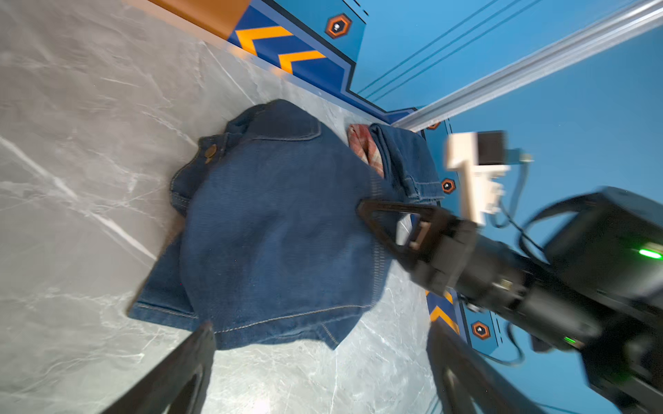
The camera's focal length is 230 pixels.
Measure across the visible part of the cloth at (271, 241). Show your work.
True size ≈ 25.7 cm
Opposite edges: (170, 189), (380, 297)
Size in the image = √((380 − 170)² + (297 − 189)²) = 236 px
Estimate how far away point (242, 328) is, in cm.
20.4
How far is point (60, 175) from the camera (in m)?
0.20
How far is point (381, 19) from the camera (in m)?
0.40
